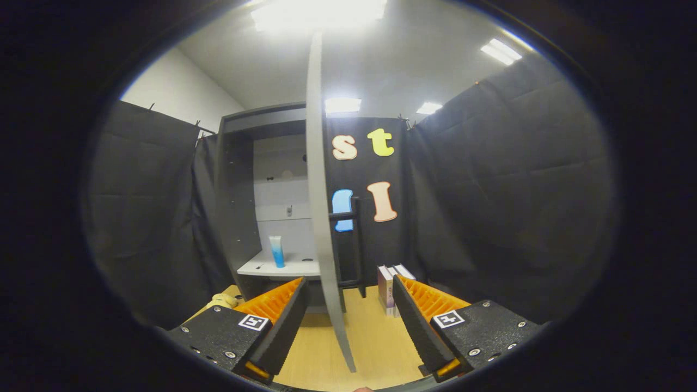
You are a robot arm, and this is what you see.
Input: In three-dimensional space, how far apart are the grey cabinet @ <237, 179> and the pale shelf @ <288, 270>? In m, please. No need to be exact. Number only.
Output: 0.43
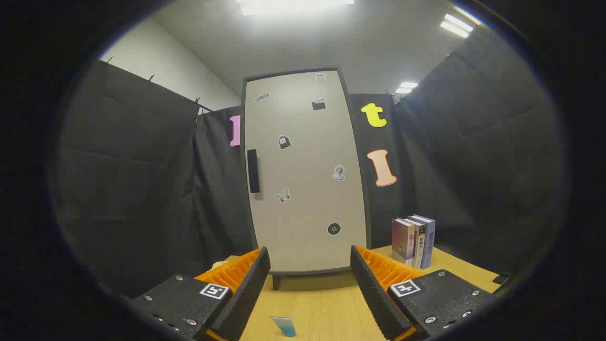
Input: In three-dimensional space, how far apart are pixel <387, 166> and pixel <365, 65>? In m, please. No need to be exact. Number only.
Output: 2.24
